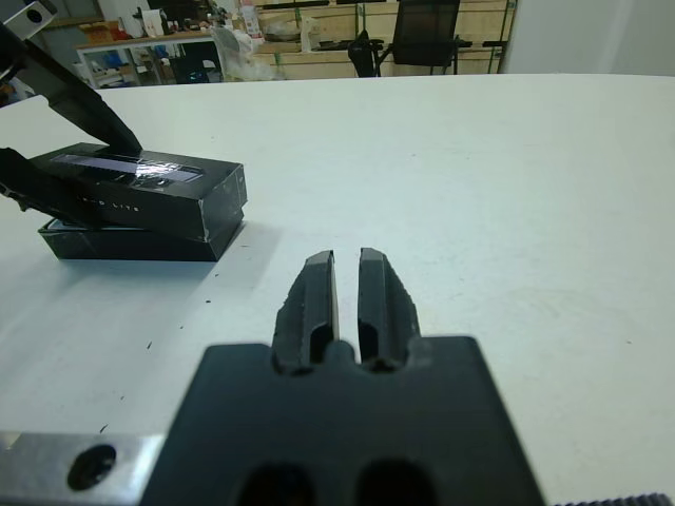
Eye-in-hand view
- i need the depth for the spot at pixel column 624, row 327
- 5.3 inches
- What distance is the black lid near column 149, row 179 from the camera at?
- 6.6 inches
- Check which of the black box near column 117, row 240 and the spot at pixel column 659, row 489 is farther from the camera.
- the black box near column 117, row 240
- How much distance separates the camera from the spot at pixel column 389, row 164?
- 11.1 inches
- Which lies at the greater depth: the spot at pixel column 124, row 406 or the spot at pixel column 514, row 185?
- the spot at pixel column 514, row 185
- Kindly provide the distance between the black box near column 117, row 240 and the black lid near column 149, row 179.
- 1.7 inches
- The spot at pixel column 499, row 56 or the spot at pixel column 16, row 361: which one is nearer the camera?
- the spot at pixel column 16, row 361
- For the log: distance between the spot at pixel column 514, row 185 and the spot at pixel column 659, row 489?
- 8.1 inches
